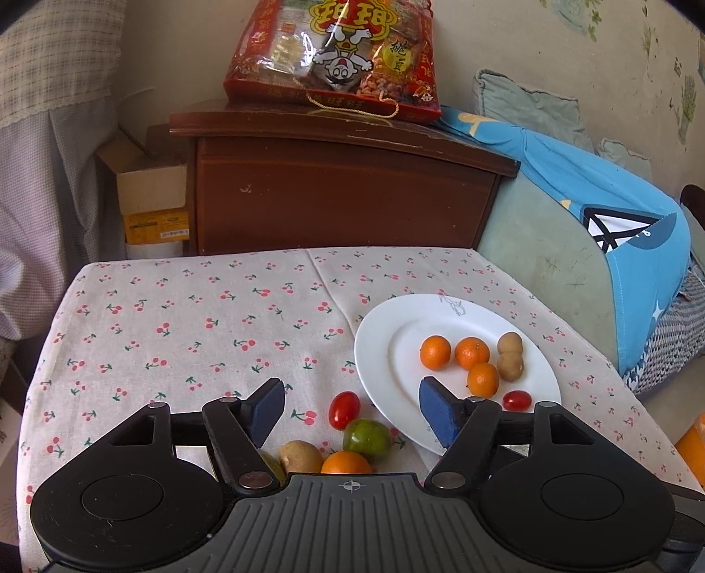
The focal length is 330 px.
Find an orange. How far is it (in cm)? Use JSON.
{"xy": [436, 349], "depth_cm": 26.6}
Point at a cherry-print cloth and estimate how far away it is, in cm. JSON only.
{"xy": [184, 333], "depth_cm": 26.1}
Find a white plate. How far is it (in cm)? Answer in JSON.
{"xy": [390, 337], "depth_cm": 29.7}
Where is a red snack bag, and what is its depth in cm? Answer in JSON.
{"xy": [343, 54], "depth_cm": 43.8}
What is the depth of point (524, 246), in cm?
44.9
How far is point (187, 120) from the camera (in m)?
0.282
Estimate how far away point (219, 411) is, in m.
0.090
